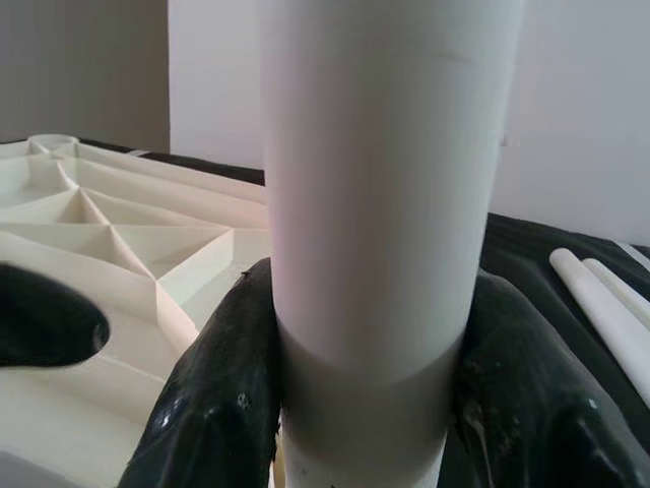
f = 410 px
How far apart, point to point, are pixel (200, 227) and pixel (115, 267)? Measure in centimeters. Roughly 8 centimeters.
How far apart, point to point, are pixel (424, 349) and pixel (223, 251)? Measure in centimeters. Roughly 26 centimeters.
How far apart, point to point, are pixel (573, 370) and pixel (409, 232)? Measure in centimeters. Roughly 3 centimeters.
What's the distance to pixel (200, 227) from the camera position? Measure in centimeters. I'd say 32 centimeters.
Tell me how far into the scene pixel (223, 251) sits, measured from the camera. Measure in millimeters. About 303 millimeters from the camera.
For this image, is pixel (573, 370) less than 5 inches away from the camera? yep
